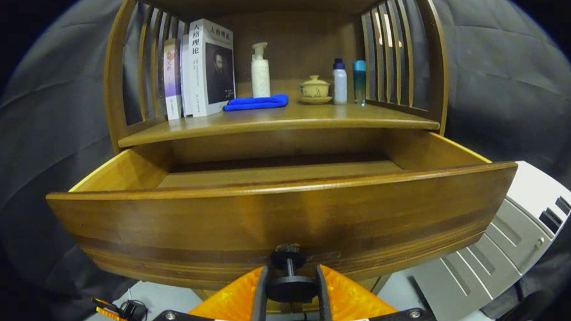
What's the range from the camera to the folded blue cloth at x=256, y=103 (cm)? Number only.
44.8
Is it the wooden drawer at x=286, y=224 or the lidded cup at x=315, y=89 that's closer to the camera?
wooden drawer
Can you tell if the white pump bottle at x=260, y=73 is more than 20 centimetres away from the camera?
Yes
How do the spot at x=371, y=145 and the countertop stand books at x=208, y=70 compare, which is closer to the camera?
countertop stand books at x=208, y=70
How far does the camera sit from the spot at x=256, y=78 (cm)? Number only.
47.1
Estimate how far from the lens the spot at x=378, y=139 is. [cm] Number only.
44.7
